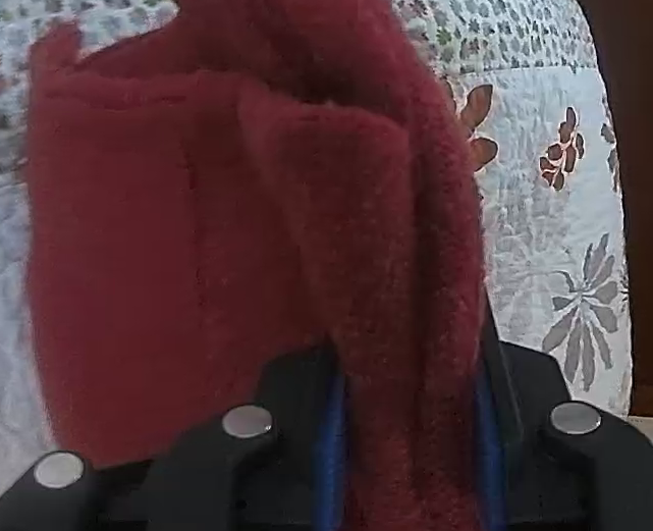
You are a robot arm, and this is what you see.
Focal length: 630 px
Question: Distance from the dark red knitted garment located at (247, 219) to the spot at (72, 360)? In centimeters, please.
Answer: 6 centimeters

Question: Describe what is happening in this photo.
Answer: A gripper with black jaws and blue inner pads has a piece of dark red, soft-looking fabric between its fingers. The rest of the fabric lies over a pale quilted cover decorated with leaf and flower patterns.

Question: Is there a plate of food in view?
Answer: No, there isn't one.

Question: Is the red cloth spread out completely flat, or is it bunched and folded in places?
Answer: Bunched and folded in places

